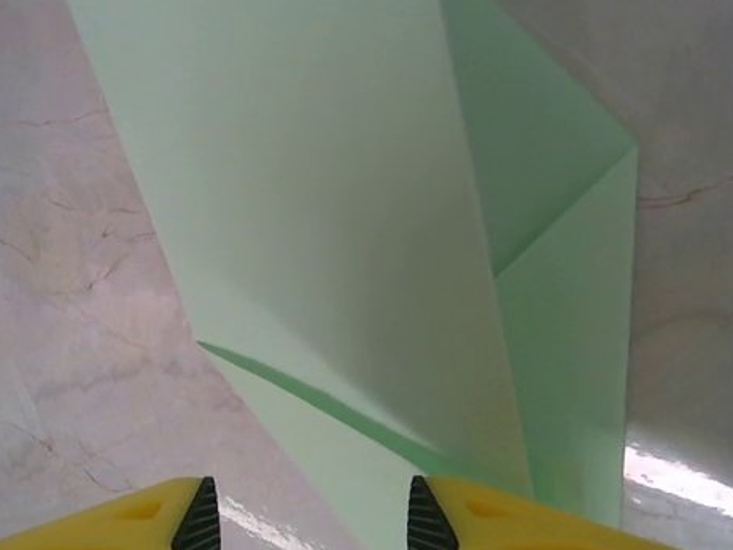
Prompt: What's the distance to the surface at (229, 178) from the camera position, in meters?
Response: Estimated at 0.131 m.

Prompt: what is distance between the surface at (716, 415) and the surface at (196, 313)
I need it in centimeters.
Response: Estimated: 11.0 cm.

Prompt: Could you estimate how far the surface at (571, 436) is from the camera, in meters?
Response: About 0.109 m.

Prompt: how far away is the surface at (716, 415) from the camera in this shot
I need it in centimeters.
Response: 10.5 cm, roughly.

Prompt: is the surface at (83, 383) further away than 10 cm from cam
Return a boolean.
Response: true

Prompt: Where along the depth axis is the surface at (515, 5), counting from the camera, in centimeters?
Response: Estimated at 10.3 cm.

